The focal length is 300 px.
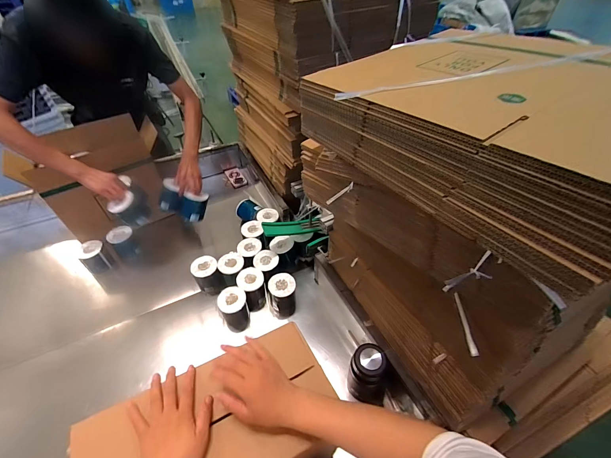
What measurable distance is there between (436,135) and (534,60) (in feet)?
1.041

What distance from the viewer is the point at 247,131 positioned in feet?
4.315

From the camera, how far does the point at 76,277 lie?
1.075m

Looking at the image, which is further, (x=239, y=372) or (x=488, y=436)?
(x=488, y=436)

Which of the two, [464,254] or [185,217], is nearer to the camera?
[464,254]

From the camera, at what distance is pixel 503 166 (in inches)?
14.03

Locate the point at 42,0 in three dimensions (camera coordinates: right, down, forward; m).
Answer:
(-0.724, -0.630, 0.817)

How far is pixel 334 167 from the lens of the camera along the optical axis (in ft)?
2.084

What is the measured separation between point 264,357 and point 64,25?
3.665ft

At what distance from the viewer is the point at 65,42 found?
0.922 metres

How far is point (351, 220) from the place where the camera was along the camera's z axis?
2.422 feet

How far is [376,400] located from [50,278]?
1.195 meters

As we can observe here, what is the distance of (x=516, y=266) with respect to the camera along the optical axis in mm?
387

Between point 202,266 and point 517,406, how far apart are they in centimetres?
124.3

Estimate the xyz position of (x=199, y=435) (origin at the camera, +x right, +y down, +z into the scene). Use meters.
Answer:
(-0.160, 0.310, 0.446)

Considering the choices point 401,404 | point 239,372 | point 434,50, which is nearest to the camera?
point 239,372

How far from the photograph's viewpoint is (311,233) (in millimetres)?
1116

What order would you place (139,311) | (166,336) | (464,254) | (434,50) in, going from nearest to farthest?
(464,254), (434,50), (166,336), (139,311)

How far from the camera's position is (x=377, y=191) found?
625 millimetres

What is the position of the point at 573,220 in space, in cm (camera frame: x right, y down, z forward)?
(29.2, -1.0, 32.3)

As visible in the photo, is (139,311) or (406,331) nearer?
(406,331)

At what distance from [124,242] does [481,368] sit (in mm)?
1236

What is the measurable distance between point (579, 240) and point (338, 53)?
0.763 metres
